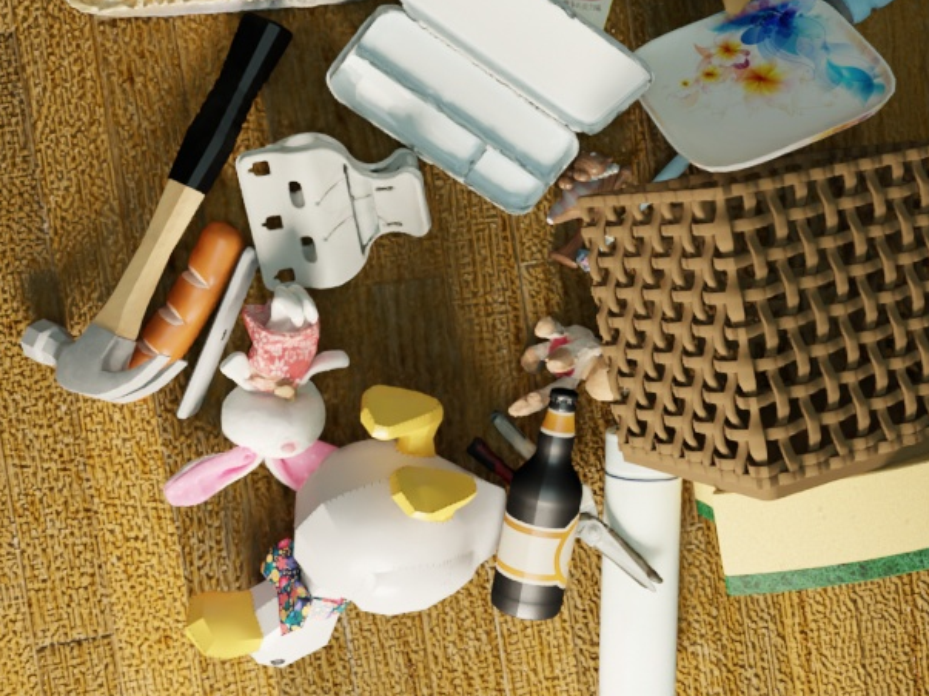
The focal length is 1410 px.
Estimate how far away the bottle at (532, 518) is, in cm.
113.0
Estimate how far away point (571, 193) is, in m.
1.163
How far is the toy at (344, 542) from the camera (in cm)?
111.6
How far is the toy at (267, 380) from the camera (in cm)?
112.9
